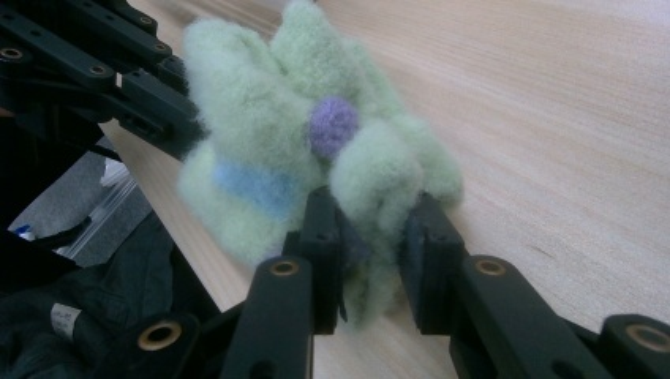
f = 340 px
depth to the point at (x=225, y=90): 9 centimetres
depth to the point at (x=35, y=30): 12 centimetres
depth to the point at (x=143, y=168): 22 centimetres
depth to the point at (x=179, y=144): 13 centimetres
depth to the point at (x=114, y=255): 32 centimetres
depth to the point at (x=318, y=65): 9 centimetres
